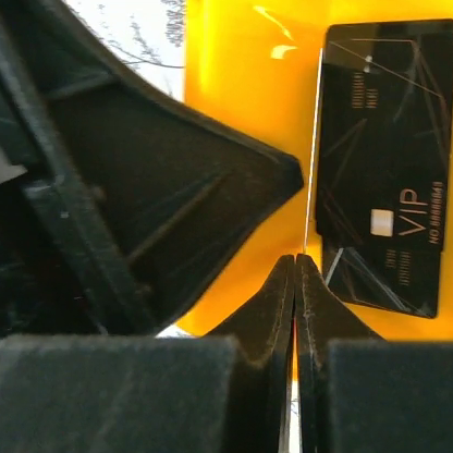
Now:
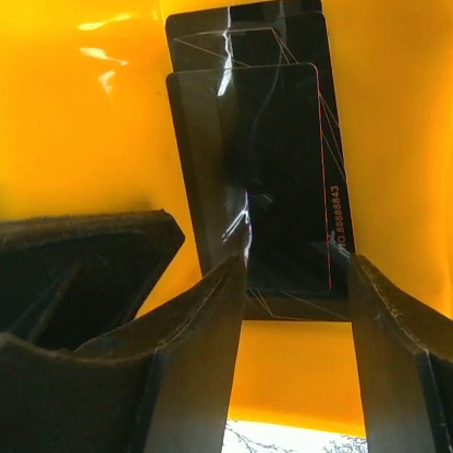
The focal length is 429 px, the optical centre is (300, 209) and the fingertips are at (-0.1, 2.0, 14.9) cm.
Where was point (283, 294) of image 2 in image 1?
[370, 278]
